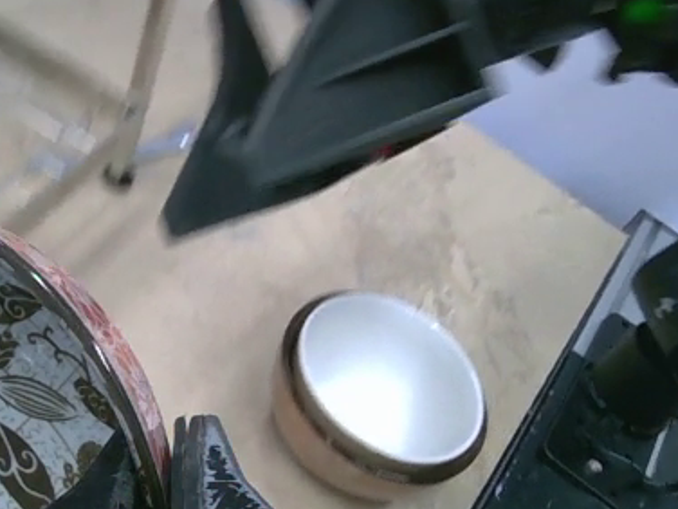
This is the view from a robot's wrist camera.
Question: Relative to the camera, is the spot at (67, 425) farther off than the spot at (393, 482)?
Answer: nope

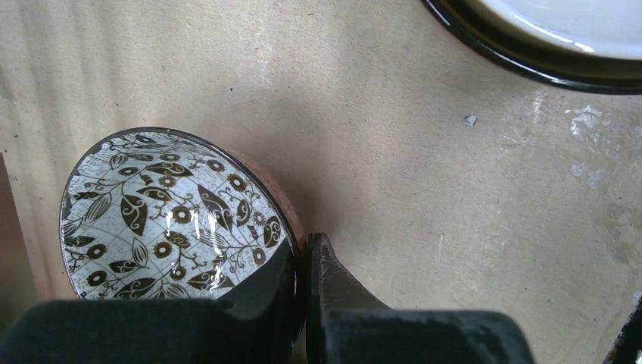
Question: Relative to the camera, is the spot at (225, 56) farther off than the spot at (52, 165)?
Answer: nope

